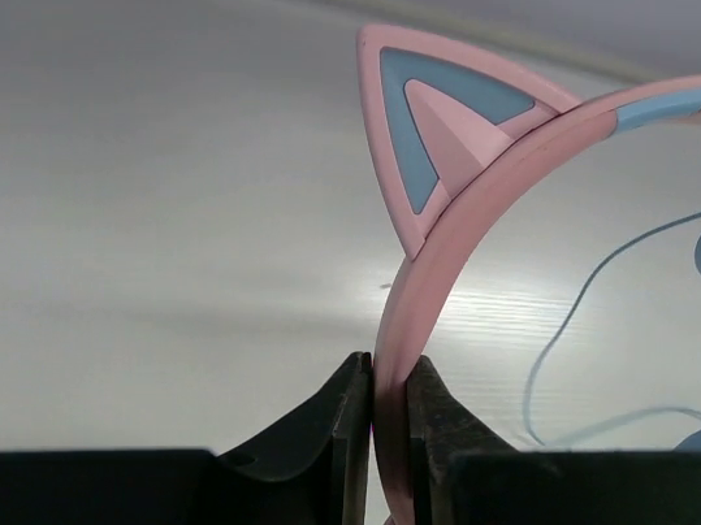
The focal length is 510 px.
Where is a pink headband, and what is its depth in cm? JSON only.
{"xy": [488, 163], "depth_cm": 12.0}
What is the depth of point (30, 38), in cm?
33.7
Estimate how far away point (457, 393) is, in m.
0.387
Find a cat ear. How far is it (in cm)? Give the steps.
Pixel: (448, 104)
Opposite edges: (359, 34), (484, 168)
Size in the image = sqrt((484 - 359)**2 + (168 - 34)**2) = 183 px
Real size ~ 4.1 cm
Distance from the camera = focal length * real size / size in the image = 510 * 4.1 / 183 = 11.4 cm
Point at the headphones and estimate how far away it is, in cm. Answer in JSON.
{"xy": [467, 128], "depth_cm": 11.9}
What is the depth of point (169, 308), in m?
0.340
